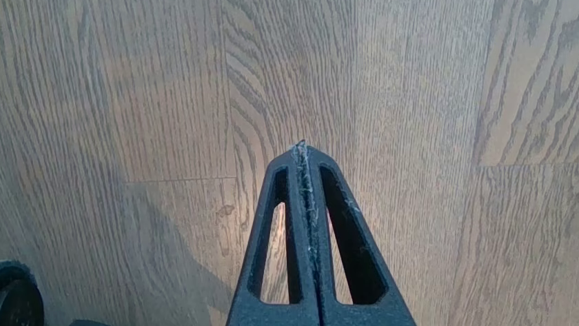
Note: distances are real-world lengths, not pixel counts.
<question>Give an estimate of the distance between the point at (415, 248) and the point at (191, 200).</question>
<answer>25.6 centimeters</answer>
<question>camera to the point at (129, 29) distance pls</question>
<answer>41.8 centimeters</answer>
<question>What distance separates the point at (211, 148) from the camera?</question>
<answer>46.1 centimeters</answer>
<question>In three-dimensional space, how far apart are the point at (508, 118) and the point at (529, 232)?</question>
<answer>13.9 centimeters</answer>
